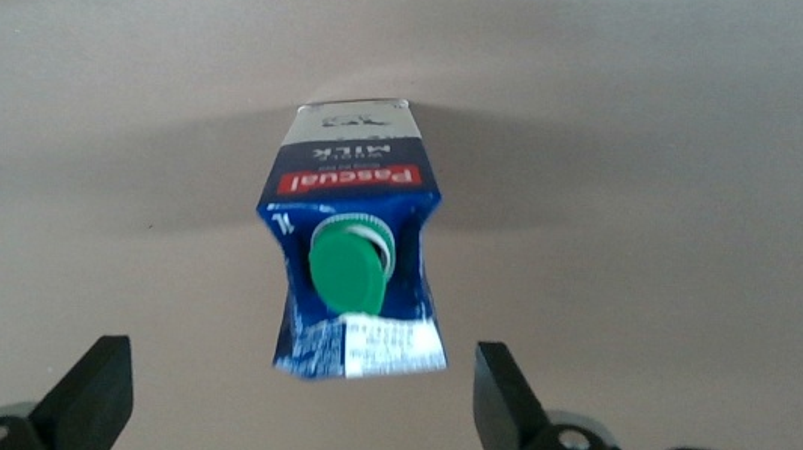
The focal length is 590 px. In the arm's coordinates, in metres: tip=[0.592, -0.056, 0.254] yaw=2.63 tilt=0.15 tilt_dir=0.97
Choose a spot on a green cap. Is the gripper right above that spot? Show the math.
Green cap: pixel (354, 250)
Where the gripper would land: (314, 288)
Gap right in the picture: about 0.015 m
Gap up in the picture: about 0.016 m
Picture right, in the arm's axes = (cos(yaw), sin(yaw)) = (cos(2.63), sin(2.63)) = (-0.872, 0.490)
Picture up, in the arm's axes = (-sin(yaw), cos(yaw)) = (-0.490, -0.872)
Move = gap right * picture right + gap up * picture up = 0.015 * (-0.872, 0.490) + 0.016 * (-0.490, -0.872) = (-0.021, -0.007) m
New position = tip + move = (0.592, -0.056) + (-0.021, -0.007) = (0.571, -0.063) m
Distance to move = sqrt((-0.021)^2 + (-0.007)^2) = 0.022 m
Lined up (within 0.02 m)? 0.022 >= 0.02, so no
